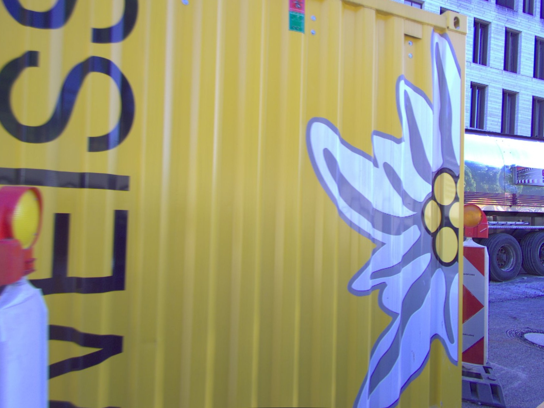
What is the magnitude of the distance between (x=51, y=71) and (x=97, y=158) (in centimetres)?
35

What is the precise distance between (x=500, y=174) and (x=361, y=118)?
7.55m

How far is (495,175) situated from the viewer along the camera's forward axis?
7.52 metres

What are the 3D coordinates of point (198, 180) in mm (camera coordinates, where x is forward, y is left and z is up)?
(1543, 332, 102)

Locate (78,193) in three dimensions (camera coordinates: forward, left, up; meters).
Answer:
(1.30, 0.72, 0.04)

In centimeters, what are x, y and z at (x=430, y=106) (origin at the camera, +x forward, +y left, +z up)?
(206, -101, 59)

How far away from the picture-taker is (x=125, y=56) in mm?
1402

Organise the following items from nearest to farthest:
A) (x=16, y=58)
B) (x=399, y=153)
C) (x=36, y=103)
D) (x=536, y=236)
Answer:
(x=36, y=103) < (x=16, y=58) < (x=399, y=153) < (x=536, y=236)

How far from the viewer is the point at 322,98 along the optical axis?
1.71 m

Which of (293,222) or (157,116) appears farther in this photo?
(293,222)

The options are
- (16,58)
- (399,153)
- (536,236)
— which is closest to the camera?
(16,58)

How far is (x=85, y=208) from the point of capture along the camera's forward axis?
1.28 meters

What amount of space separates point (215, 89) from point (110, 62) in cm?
47

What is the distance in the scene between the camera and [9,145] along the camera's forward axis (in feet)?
4.63

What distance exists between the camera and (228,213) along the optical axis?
1460mm

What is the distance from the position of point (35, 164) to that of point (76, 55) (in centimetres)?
46

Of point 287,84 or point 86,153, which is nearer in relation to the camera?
point 86,153

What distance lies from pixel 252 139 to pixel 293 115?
0.88 feet

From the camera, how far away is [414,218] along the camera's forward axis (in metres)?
2.02

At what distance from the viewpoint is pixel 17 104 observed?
141 cm

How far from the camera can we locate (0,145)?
4.41ft

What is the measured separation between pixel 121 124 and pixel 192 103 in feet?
1.10
